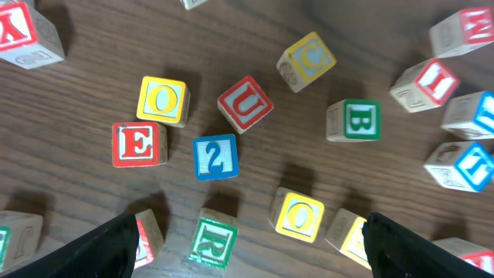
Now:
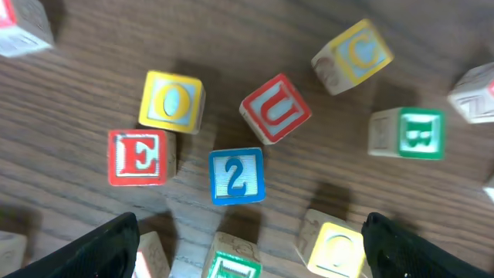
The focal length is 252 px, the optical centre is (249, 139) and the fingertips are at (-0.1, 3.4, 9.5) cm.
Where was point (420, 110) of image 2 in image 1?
[361, 101]
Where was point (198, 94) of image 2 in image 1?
[183, 93]
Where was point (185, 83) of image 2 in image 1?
[172, 84]
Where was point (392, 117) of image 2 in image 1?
[340, 108]
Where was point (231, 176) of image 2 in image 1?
[211, 156]
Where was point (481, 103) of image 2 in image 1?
[412, 95]
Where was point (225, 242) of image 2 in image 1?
[208, 213]
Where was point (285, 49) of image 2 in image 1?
[255, 56]
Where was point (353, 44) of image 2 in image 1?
[304, 51]
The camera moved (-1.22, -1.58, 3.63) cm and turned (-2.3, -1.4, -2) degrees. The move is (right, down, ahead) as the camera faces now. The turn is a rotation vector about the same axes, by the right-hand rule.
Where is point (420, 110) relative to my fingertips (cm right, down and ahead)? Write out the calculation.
Match in image 1: (361, 101)
Lens distortion: small
With the camera's turn undone = (361, 101) rotated by (2.3, 1.4, 2) degrees = (371, 94)
Parallax in x = 371 - 420 = -49 px
Pixels from centre = 371 - 249 = 122 px
Depth = (focal length · move right - pixels from centre · move ahead) / parallax = (252 · (-1.22) - 122 · 3.63) / (-49) = (-307.44 - 442.86) / (-49) = -750.3 / (-49) = 15.3 cm
Right of the camera = (x - centre x) · depth / focal length = (420 - 249) · 15.3 / 252 = 10.4 cm
Down from the camera = (y - centre y) · depth / focal length = (110 - 139) · 15.3 / 252 = -1.8 cm
From the fingertips = (right, down, depth) - fingertips = (10.4, -1.8, 15.3) - (-0.1, 3.4, 9.5) = (10.5, -5.2, 5.8) cm
Is that point where the fingertips would close? no
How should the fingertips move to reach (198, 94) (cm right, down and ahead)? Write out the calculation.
Match in image 1: (183, 93)
Lens distortion: small
With the camera's turn undone = (183, 93) rotated by (2.3, 1.4, 2) degrees = (191, 81)
Parallax in y = 81 - 94 = -13 px
Pixels from centre = 81 - 139 = -58 px
Depth = (focal length · move down - pixels from centre · move ahead) / parallax = (252 · (-1.58) - (-58) · 3.63) / (-13) = (-398.16 - (-210.54)) / (-13) = -187.62 / (-13) = 14.4 cm
Right of the camera = (x - centre x) · depth / focal length = (198 - 249) · 14.4 / 252 = -2.9 cm
Down from the camera = (y - centre y) · depth / focal length = (94 - 139) · 14.4 / 252 = -2.6 cm
From the fingertips = (right, down, depth) - fingertips = (-2.9, -2.6, 14.4) - (-0.1, 3.4, 9.5) = (-2.8, -6.0, 4.9) cm
Is that point where the fingertips would close? no
